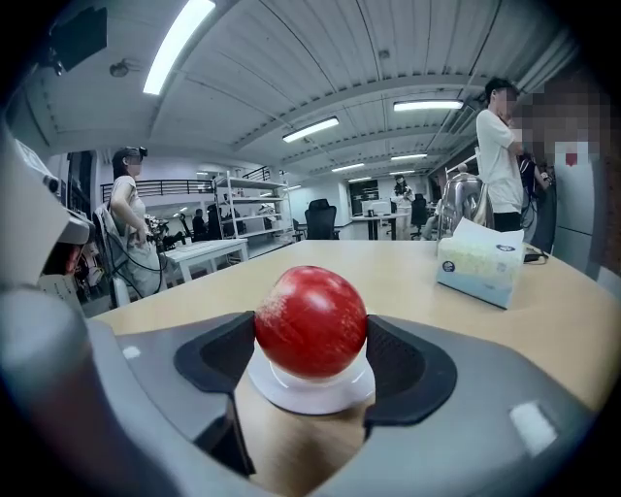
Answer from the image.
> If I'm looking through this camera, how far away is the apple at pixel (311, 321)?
Roughly 0.2 ft from the viewpoint.
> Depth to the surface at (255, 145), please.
That's 10.4 ft.
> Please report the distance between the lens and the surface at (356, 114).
7.6 ft or so.
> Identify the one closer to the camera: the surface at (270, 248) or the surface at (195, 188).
The surface at (270, 248), it seems.
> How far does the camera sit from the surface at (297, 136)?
Close to 8.1 ft.
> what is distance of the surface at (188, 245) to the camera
The surface at (188, 245) sits about 3.5 ft away.
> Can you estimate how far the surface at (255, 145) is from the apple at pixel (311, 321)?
About 13.9 ft, straight-line.
